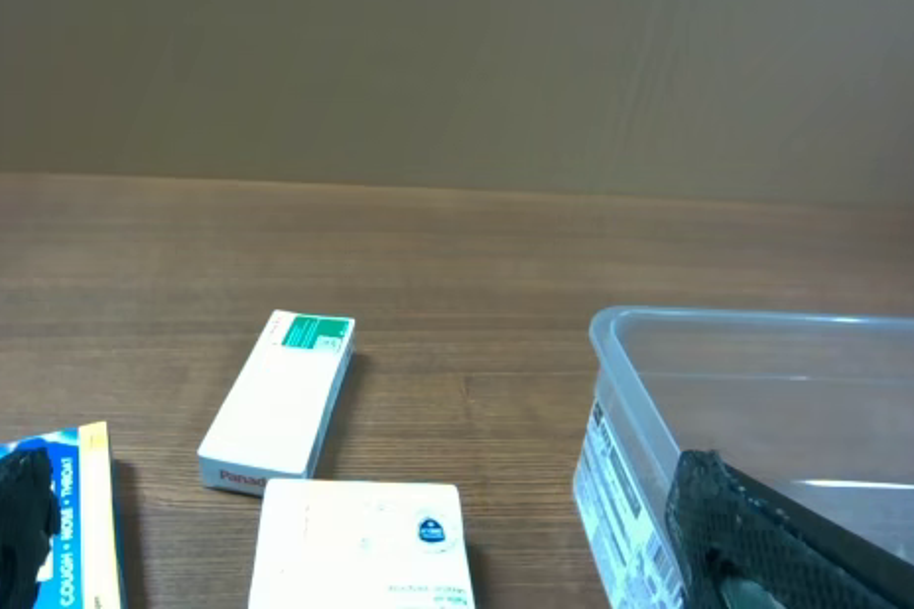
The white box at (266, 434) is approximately 5 cm in width.
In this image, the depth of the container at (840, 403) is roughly 30 cm.
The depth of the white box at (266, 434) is 30 cm.
